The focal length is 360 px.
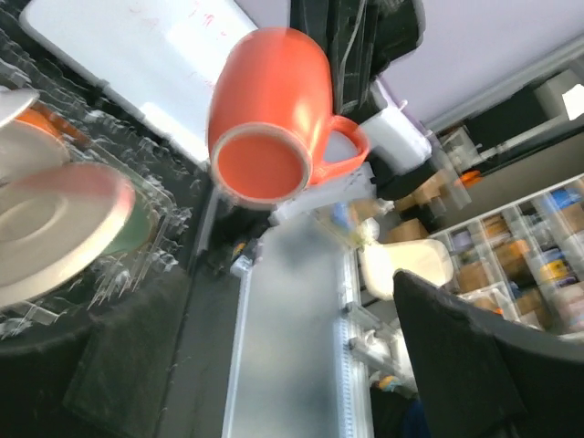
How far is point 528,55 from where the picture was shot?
756 mm

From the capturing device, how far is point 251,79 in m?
0.202

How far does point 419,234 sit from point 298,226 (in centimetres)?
362.4

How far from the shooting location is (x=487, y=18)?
69.9 centimetres

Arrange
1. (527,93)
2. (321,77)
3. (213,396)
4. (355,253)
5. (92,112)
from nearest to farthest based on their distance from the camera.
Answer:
(321,77) < (213,396) < (92,112) < (527,93) < (355,253)

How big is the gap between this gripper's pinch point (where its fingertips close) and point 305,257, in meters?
0.839

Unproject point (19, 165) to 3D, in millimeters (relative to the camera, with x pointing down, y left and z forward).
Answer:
(-68, 327, 421)

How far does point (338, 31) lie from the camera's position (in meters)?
0.267

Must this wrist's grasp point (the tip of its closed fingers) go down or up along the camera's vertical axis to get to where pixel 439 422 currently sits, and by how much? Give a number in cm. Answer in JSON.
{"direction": "down", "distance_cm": 3.9}

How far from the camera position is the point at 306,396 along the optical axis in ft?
2.479

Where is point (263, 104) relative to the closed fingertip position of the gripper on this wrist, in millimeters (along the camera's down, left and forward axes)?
(-82, 14, 41)

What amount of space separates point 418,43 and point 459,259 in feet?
13.768

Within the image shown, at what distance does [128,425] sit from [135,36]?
717 mm

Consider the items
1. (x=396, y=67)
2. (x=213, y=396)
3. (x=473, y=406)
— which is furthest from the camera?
(x=396, y=67)

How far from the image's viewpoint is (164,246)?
0.633m

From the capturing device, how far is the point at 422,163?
0.578 m

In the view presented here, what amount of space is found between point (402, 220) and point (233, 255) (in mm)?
4089

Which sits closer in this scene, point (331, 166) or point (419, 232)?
point (331, 166)

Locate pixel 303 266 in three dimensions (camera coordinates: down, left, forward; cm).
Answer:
(12.0, -2.7, 95.8)

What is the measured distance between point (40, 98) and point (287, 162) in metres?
0.565

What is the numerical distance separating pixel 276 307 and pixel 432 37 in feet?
2.171

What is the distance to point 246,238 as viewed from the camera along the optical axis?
0.732 meters

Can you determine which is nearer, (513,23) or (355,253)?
(513,23)

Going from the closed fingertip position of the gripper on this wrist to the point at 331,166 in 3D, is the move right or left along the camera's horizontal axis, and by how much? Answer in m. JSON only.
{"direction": "right", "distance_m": 0.026}

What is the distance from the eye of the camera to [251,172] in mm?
205

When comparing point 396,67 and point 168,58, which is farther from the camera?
point 396,67

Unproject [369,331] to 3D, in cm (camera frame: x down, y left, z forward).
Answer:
(33.1, -22.9, 107.5)
